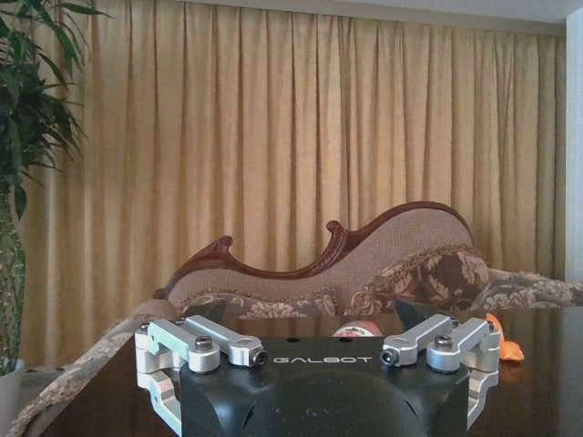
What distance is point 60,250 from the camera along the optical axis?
6.975 ft

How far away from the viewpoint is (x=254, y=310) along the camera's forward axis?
153.6 cm

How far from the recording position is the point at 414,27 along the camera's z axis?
2518mm

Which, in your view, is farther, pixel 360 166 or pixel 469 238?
pixel 360 166

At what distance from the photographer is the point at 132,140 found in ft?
7.236

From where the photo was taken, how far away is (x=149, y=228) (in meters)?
2.242

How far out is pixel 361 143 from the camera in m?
2.446

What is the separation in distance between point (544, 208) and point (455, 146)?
0.838 metres

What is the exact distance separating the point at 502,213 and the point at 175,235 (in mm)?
2323

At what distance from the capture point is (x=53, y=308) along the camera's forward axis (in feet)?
6.918

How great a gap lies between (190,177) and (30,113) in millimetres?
917

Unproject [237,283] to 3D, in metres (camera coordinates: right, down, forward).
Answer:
(-0.266, 0.294, 1.727)

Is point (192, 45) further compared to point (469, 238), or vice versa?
point (192, 45)

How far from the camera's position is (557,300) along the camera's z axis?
121.8 centimetres

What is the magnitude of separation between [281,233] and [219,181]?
0.524m

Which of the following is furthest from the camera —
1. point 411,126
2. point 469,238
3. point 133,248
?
point 411,126

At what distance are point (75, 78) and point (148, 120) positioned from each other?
18.69 inches

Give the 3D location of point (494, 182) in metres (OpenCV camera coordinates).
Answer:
(1.447, -0.288, 2.563)

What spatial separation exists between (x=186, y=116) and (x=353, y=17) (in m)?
1.323

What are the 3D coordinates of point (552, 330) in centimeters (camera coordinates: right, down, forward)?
(42.0, 17.4, 57.5)

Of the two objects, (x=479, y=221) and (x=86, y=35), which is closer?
(x=86, y=35)

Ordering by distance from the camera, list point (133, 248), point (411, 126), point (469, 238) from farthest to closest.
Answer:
point (411, 126) > point (133, 248) > point (469, 238)

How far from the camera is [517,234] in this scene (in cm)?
266.2
